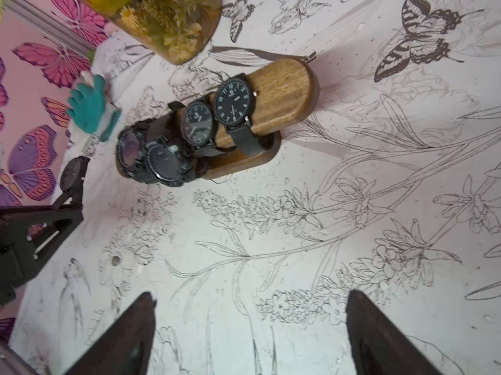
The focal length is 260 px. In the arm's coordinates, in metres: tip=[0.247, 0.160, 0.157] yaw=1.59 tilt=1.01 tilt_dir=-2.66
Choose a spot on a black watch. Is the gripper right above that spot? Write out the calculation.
Black watch: pixel (234, 101)
Going straight down, the gripper lands at: (356, 291)
Offset right in the picture ~ -0.057 m
Offset up in the picture ~ 0.140 m
Picture right, in the arm's axes = (cos(yaw), sin(yaw)) = (cos(1.59), sin(1.59)) = (-0.019, 1.000)
Picture up, in the arm's axes = (-sin(yaw), cos(yaw)) = (-1.000, -0.019)
Move = offset right * picture right + offset up * picture up = -0.057 * (-0.019, 1.000) + 0.140 * (-1.000, -0.019) = (-0.139, -0.060) m
Goal = tip + move = (0.247, 0.160) + (-0.139, -0.060) = (0.108, 0.100) m
Length of the move = sqrt((-0.139)**2 + (-0.060)**2) = 0.151 m
Lined up (within 0.02 m)? 0.151 >= 0.02, so no
